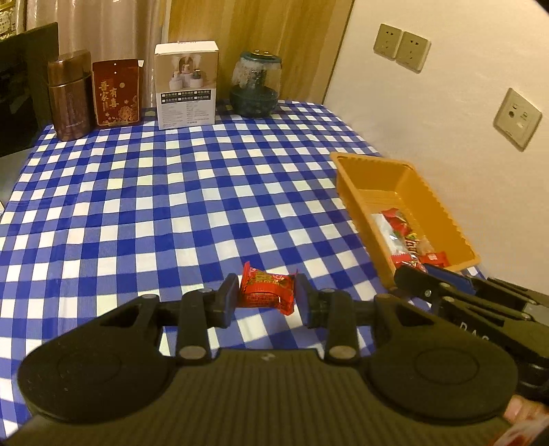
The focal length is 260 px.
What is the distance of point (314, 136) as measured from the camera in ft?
1.96

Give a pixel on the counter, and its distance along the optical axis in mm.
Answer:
[172, 205], 369 mm

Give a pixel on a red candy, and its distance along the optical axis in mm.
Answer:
(266,291), 141 mm

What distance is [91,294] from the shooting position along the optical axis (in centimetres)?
24.2

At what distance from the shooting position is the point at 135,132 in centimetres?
49.0

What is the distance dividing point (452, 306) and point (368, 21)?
0.73m

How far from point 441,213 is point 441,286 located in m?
0.34

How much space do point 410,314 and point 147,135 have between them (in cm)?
55.5

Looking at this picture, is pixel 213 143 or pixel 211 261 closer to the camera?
pixel 211 261

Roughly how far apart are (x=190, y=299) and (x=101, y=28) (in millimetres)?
1517

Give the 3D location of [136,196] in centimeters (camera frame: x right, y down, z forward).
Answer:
(-20.5, -3.1, 36.5)

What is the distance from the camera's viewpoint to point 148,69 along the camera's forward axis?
0.51m

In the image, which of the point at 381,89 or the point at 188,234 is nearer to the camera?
the point at 188,234

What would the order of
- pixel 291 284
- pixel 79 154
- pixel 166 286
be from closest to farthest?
pixel 291 284, pixel 166 286, pixel 79 154

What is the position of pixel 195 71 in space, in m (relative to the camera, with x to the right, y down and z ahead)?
(-0.145, -0.293, 0.444)

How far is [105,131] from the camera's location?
474 mm

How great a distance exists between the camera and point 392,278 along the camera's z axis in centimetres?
29.6

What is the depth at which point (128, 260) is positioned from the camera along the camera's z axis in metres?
0.29

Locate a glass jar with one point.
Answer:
(255, 85)

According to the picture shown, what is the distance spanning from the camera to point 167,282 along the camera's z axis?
11.12 inches
